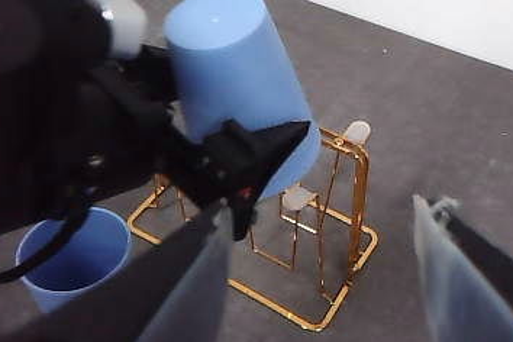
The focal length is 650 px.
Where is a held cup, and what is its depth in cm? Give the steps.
Position in the image: (231, 86)
Endpoints: (185, 115), (295, 70)
Size in the image = √((295 - 185)² + (115 - 70)²) = 119 px
Physical size ≈ 6.2 cm
Distance = focal length · physical size / size in the image = 650 · 6.2 / 119 = 33.9 cm
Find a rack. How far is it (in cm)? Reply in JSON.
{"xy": [361, 207], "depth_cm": 55.1}
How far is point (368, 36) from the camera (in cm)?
94.2
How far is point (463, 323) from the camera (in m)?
0.106
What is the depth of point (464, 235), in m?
0.114
